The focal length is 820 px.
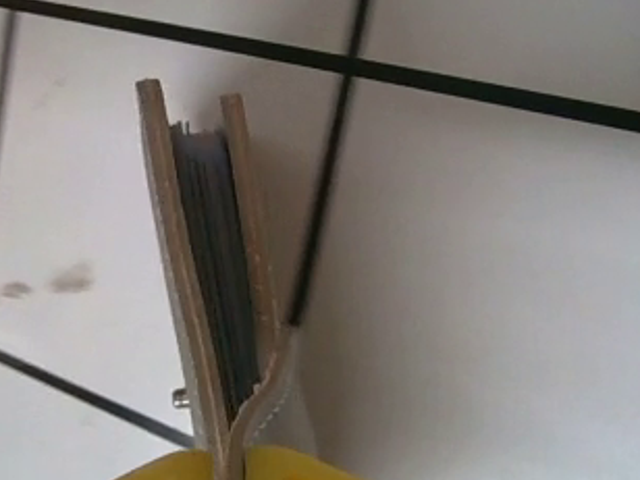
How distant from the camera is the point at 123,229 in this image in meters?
0.210

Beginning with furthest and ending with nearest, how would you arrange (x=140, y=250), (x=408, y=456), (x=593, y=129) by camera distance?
(x=140, y=250)
(x=408, y=456)
(x=593, y=129)

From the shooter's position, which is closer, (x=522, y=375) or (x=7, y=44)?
(x=522, y=375)

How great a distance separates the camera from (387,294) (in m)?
0.186

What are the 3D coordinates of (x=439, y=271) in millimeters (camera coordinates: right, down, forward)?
(25, 6, 181)

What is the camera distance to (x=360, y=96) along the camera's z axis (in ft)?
0.598

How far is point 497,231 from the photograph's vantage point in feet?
0.576

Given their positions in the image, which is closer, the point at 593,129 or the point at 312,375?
the point at 593,129

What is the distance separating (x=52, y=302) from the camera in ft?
0.724

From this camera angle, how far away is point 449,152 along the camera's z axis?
177 millimetres

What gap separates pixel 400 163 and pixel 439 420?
5.6cm

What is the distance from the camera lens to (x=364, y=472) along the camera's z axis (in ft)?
0.631

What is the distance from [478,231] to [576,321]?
0.084 feet

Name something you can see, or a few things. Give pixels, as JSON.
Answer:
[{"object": "credit cards", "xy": [219, 233]}]

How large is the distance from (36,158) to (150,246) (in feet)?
0.141

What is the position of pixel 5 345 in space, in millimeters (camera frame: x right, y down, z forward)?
(-91, 31, 229)

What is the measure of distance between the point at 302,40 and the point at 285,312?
6.3 cm

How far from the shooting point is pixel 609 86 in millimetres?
164
